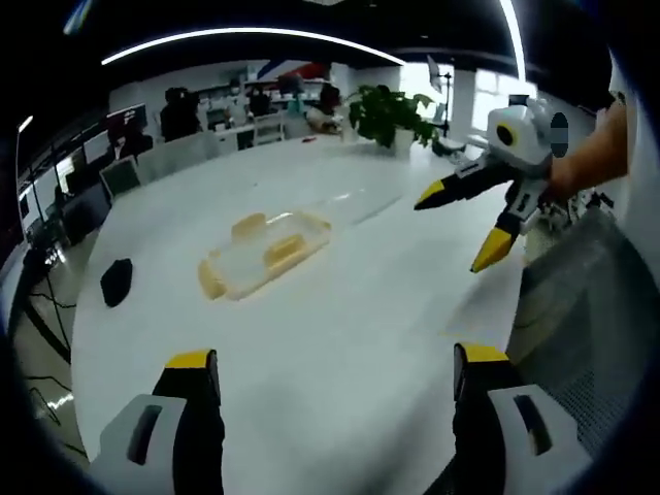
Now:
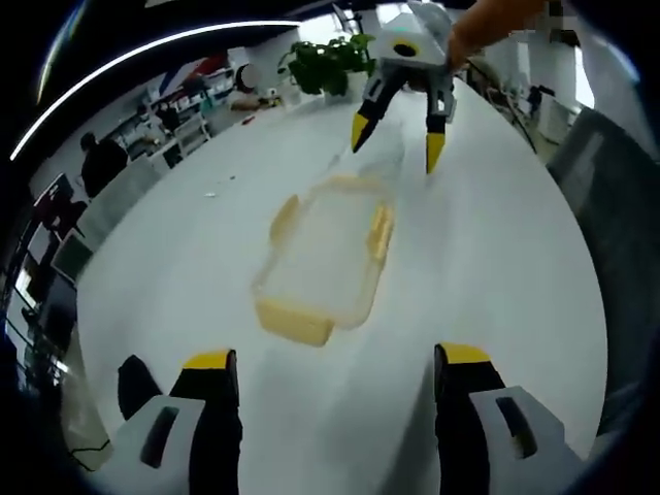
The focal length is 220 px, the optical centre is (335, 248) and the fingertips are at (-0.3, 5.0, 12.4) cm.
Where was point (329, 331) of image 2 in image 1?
[220, 294]
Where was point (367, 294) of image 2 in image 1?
[253, 287]
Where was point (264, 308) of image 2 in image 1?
[203, 267]
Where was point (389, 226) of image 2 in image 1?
[297, 256]
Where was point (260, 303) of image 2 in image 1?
[203, 265]
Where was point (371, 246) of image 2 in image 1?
[268, 261]
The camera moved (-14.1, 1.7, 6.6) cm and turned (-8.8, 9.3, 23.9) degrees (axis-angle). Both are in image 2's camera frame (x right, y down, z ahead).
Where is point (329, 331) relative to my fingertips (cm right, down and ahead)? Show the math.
Same point in image 1: (220, 294)
Lens distortion: too large to triangulate
Depth ~ 15.3 cm
Right of the camera ~ -0.4 cm
Down from the camera ~ 6.1 cm
From the fingertips = (right, down, depth) - fingertips = (-0.4, 6.1, 15.3) - (-0.3, 5.0, 12.4) = (-0.1, 1.1, 2.9) cm
If I closed now, would that point be between the fingertips? no
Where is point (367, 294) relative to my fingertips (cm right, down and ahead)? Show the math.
Same point in image 1: (253, 287)
Lens distortion: small
Without the rotation = (253, 287) rotated by (8.8, -9.3, -23.9) degrees = (231, 294)
Shift in x = 231 - 367 = -136 px
Pixels from centre = 231 - 335 = -104 px
Depth = (focal length * move right - pixels from centre * move ahead) / shift = (220 * (-14.1) - (-104) * 6.6) / (-136) = (-3102 - (-686.4)) / (-136) = -2415.6 / (-136) = 17.8 cm
Right of the camera = (x - centre x) * depth / focal length = (367 - 335) * 17.8 / 220 = 2.6 cm
Down from the camera = (y - centre y) * depth / focal length = (294 - 248) * 17.8 / 220 = 3.7 cm
From the fingertips = (right, down, depth) - fingertips = (2.6, 3.7, 17.8) - (-0.3, 5.0, 12.4) = (2.9, -1.3, 5.4) cm
If I closed now, would that point be between the fingertips? no
